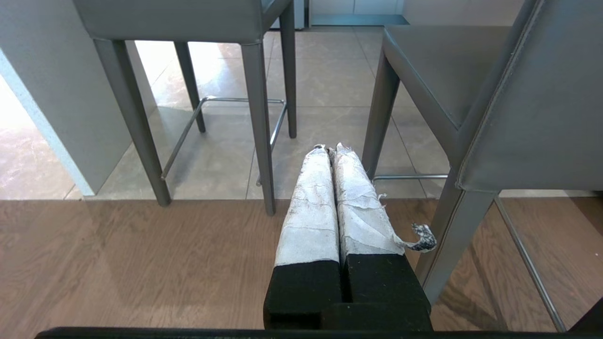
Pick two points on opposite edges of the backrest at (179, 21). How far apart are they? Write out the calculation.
Physical size ≈ 36.4 cm
Edge pixels: (82, 21), (262, 21)
Apparent size = 262 - 82 = 180 px
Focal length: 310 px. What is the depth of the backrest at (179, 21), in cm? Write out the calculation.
Depth = focal length * physical size / apparent size = 310 * 36.4 / 180 = 62.7 cm
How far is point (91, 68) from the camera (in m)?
0.967
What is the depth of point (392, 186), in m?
1.041
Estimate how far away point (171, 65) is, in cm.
174.0
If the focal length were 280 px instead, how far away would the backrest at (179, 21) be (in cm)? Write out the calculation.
Depth = focal length * physical size / apparent size = 280 * 36.4 / 180 = 56.6 cm
